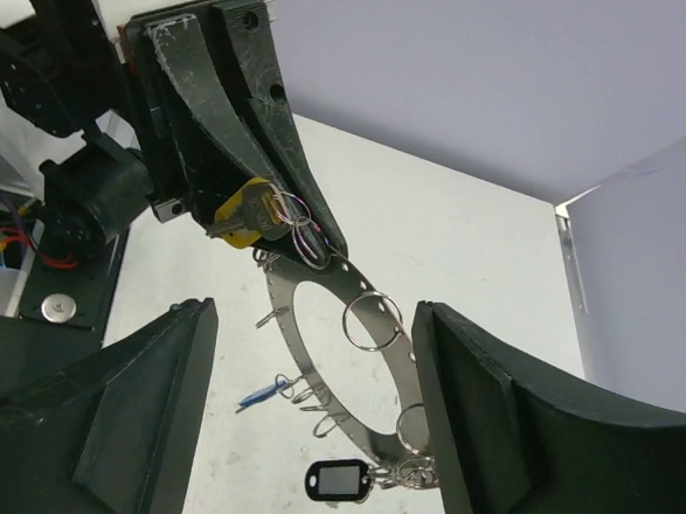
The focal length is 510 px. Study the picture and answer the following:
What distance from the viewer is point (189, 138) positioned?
0.747ft

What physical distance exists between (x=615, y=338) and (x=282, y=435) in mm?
583

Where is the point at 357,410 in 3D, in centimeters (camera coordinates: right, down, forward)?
(1.6, 18.1, 60.2)

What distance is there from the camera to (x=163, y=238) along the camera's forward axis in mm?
572

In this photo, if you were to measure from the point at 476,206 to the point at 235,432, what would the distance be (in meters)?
0.54

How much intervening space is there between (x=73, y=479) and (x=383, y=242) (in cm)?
66.9

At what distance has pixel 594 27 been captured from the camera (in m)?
0.62

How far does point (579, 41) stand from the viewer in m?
0.64

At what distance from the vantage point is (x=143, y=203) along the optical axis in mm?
443

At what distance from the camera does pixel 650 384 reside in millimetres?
765

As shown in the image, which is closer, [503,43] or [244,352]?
[244,352]

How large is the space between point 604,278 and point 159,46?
2.821ft

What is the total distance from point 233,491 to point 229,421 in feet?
0.22

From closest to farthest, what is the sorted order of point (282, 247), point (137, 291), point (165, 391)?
point (165, 391) → point (282, 247) → point (137, 291)

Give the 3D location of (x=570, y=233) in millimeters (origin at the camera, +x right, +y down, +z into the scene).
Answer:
(420, -45, 951)

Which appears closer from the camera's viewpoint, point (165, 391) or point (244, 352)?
point (165, 391)

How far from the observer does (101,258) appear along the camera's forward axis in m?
0.52

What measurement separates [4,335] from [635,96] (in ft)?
2.73

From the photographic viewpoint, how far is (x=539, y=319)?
0.81m

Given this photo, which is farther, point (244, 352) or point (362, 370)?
point (362, 370)

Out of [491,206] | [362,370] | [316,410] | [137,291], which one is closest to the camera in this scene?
[137,291]

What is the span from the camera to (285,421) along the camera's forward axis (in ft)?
1.83

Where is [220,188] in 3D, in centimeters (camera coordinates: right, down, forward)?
(-5.8, -3.2, 23.8)
